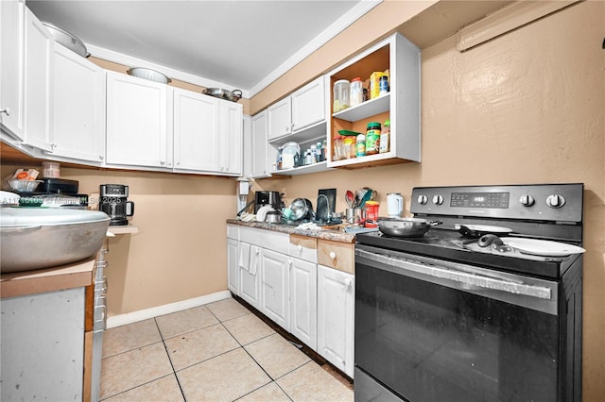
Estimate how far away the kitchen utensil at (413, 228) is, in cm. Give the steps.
Opposite edges: (377, 222), (442, 223)
True size ≈ 28.6 cm
Size in the image = √((442 − 377)² + (223 − 222)²) = 65 px
Focal length ≈ 250 px
Distance = focal length × true size ÷ size in the image = 250 × 28.6 ÷ 65 = 110.0 cm
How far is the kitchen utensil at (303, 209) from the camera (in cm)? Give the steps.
Opposite edges: (290, 209), (313, 209)
True size ≈ 20.3 cm
Size in the image = 313 − 290 = 23 px
Distance = focal length × true size ÷ size in the image = 250 × 20.3 ÷ 23 = 220.7 cm
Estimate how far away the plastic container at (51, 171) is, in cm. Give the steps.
Opposite edges: (42, 170), (60, 170)
True size ≈ 13.0 cm
Size in the image = 60 − 42 = 18 px
Distance = focal length × true size ÷ size in the image = 250 × 13.0 ÷ 18 = 180.6 cm
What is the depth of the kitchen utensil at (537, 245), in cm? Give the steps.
Opposite edges: (503, 244), (584, 252)
True size ≈ 25.7 cm
Size in the image = √((584 − 503)² + (252 − 244)²) = 81 px
Distance = focal length × true size ÷ size in the image = 250 × 25.7 ÷ 81 = 79.3 cm
